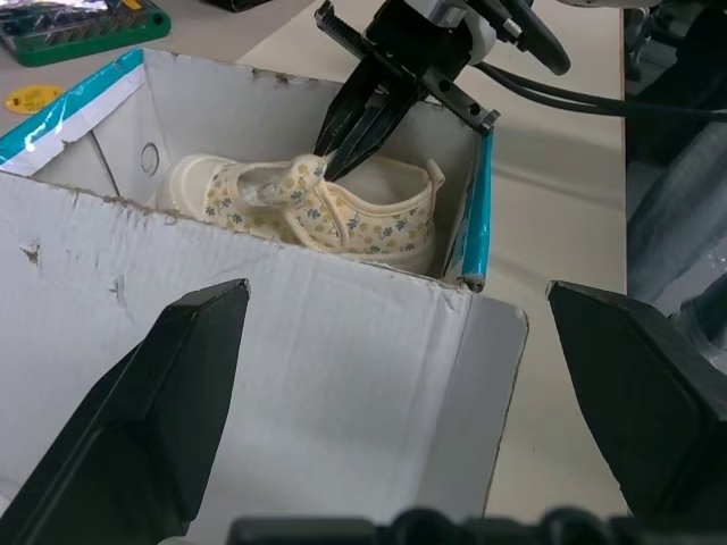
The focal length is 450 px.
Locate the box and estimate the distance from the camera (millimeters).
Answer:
(295, 341), 141 millimeters

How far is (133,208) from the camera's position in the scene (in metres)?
0.147

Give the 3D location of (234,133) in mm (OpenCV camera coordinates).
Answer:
(-73, -80, 253)

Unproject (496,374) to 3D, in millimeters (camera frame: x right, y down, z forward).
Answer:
(39, 29, 132)

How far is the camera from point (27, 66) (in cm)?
40.5

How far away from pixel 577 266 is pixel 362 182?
0.165 metres

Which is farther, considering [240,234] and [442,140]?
[442,140]

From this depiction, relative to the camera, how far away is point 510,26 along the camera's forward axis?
7.35 inches

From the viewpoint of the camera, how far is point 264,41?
478 mm

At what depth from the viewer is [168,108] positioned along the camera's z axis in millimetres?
248

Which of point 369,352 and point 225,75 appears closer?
point 369,352

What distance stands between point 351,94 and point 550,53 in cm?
9.3

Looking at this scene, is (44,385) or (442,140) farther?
(442,140)

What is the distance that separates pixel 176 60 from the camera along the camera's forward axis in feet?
0.750

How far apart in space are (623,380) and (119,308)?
14.4 centimetres

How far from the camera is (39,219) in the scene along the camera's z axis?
15.0 cm

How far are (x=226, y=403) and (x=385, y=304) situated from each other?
0.062 meters

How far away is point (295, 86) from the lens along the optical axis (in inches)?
8.90
